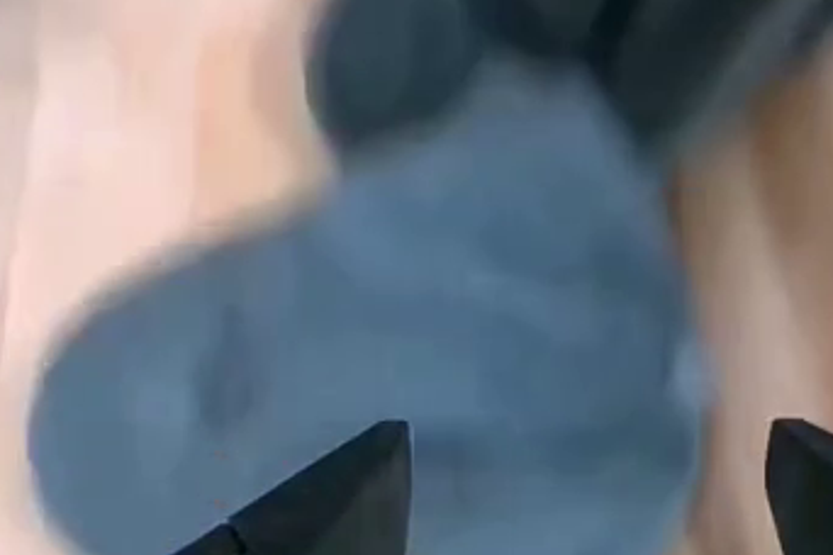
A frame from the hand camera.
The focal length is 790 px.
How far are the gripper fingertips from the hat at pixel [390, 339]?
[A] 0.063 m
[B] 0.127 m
[B] 0.127 m

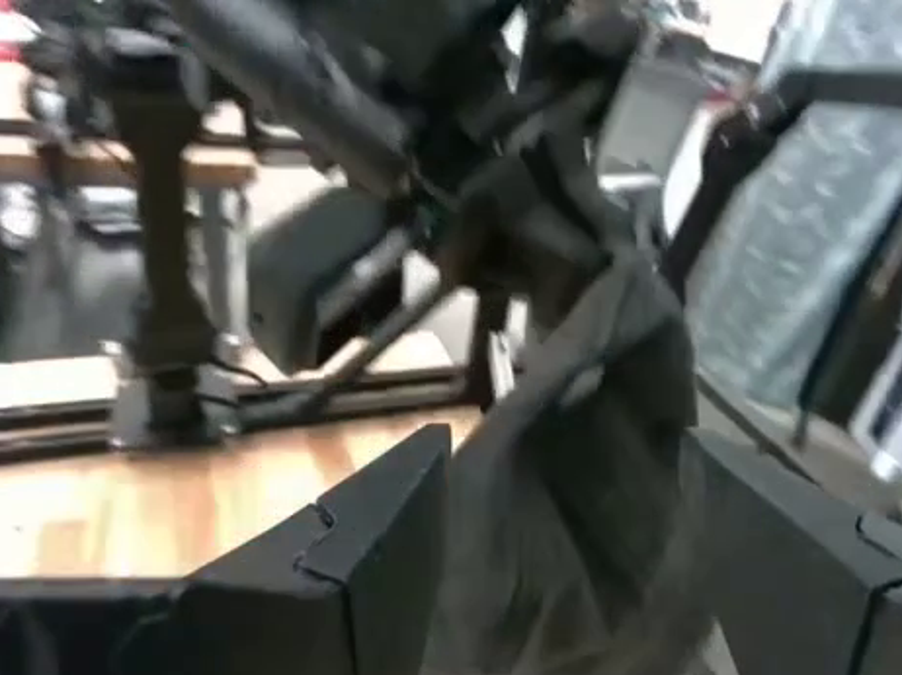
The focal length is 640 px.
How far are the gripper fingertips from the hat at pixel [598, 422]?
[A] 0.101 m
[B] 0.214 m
[A] 0.101 m

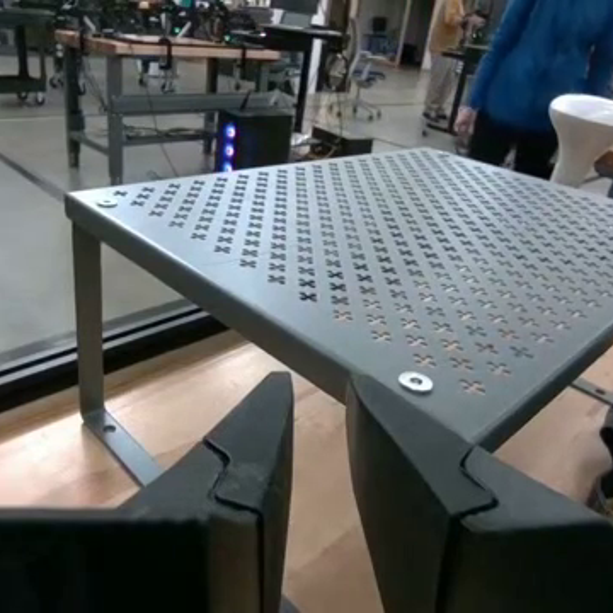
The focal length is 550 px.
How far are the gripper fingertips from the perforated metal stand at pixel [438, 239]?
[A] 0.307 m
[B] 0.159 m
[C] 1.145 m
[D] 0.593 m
[B] 0.159 m

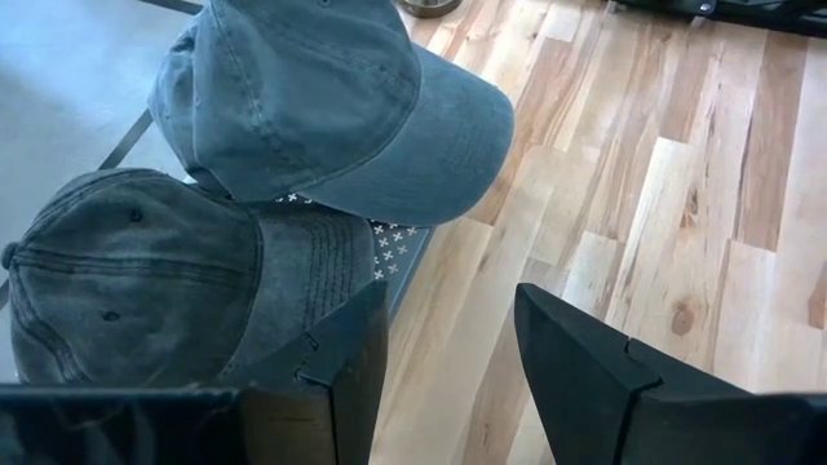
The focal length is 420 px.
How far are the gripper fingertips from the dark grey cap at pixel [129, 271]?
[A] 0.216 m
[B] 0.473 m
[A] 0.216 m

